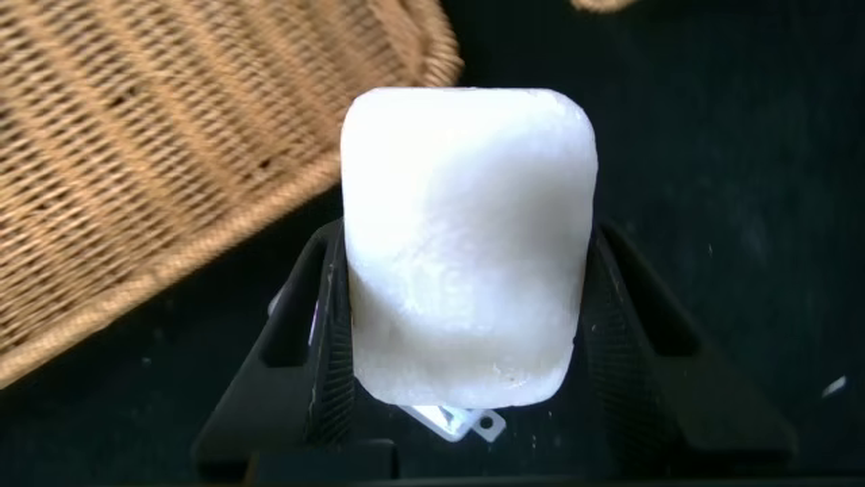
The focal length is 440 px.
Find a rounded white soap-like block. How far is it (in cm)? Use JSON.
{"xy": [469, 161], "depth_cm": 9.9}
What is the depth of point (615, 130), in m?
0.238
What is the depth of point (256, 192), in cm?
21.5
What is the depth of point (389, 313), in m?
0.111
